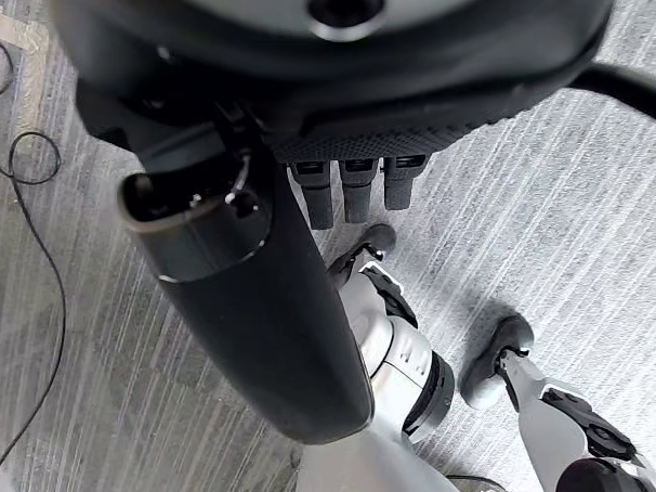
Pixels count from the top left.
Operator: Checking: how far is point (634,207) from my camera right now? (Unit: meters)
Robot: About 0.526 meters.
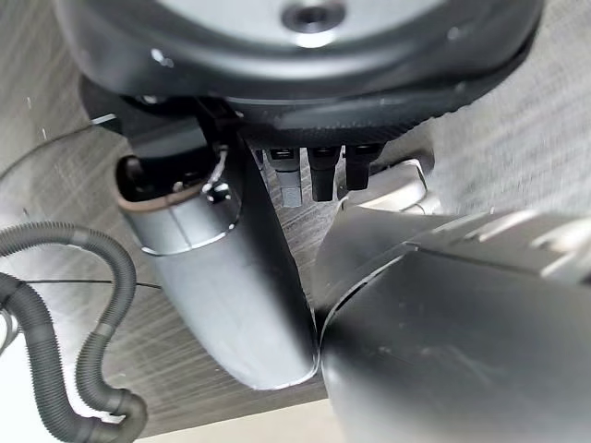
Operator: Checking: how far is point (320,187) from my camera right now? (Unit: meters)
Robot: About 0.176 meters.
